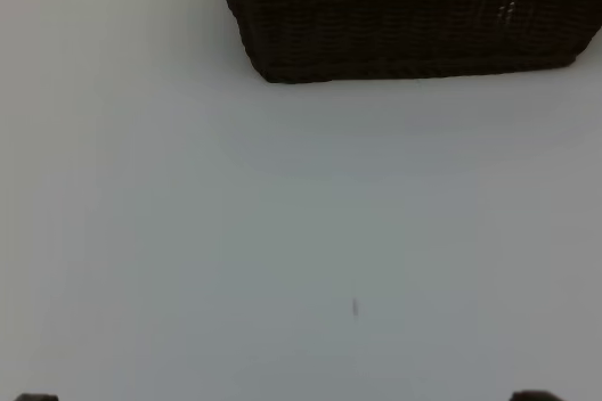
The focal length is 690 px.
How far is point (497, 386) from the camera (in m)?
0.36
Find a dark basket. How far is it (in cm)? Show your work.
Position in the image: (407, 26)
Edges: (238, 26), (601, 26)
Apparent span = 601 - 238 = 363 px
True span ≈ 23.3 cm
Distance from the camera = focal length * true span / apparent span = 690 * 23.3 / 363 = 44.3 cm
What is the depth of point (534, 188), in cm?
44.1
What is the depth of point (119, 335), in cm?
37.9
